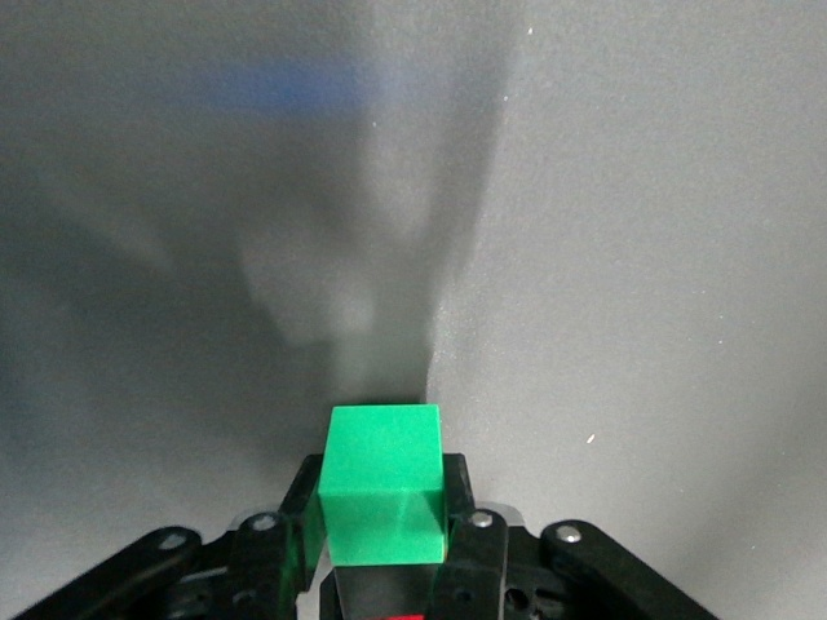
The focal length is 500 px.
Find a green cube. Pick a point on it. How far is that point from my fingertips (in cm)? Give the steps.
Where the fingertips would meet: pixel (386, 504), depth ~ 16.4 cm
Green cube: pixel (380, 485), depth ~ 13.6 cm
Ahead = object depth - fingertip depth = 13.6 - 16.4 = -2.8 cm
Right of the fingertips ~ 0.0 cm
Down from the fingertips ~ -1.6 cm
Straight-line distance = sqrt(ahead**2 + right**2 + down**2) = sqrt((-2.8)**2 + 0.0**2 + (-1.6)**2) = 3.2 cm
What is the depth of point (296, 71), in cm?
11.9
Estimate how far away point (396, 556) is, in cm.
14.7
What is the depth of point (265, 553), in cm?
10.3
